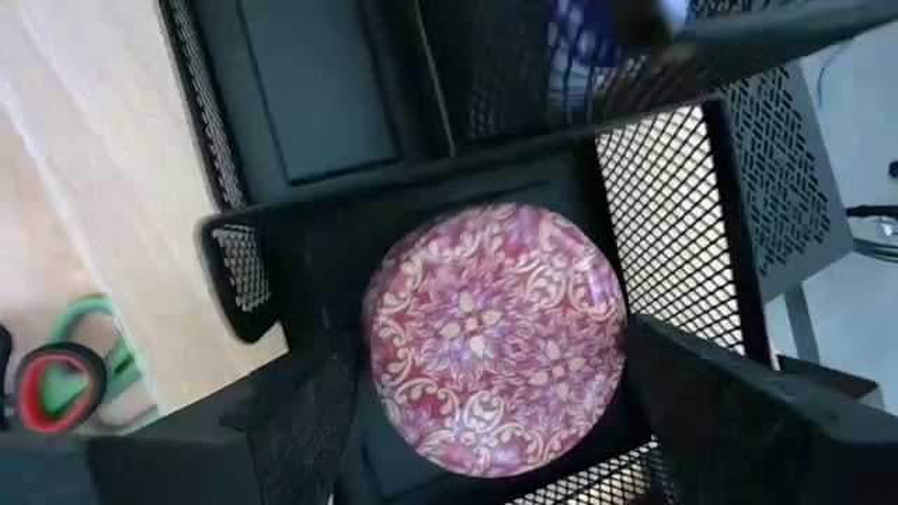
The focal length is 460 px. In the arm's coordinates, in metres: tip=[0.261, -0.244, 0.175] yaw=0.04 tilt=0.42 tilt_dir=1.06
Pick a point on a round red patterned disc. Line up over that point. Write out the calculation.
Round red patterned disc: pixel (491, 337)
Where the gripper would land: (496, 332)
Gap right in the image ≈ -0.005 m
Gap up in the image ≈ 0.001 m
Image right, in the arm's axes = (cos(yaw), sin(yaw)) = (cos(0.04), sin(0.04)) = (0.999, 0.040)
Image up, in the arm's axes = (-sin(yaw), cos(yaw)) = (-0.040, 0.999)
Move = gap right · image right + gap up · image up = -0.005 · (0.999, 0.040) + 0.001 · (-0.040, 0.999) = (-0.005, 0.001) m
New position = tip + move = (0.261, -0.244) + (-0.005, 0.001) = (0.256, -0.243) m
Distance to move = √((-0.005)² + 0.001²) = 0.005 m
Lined up before the move (within 0.02 m)? 0.005 < 0.02, so yes
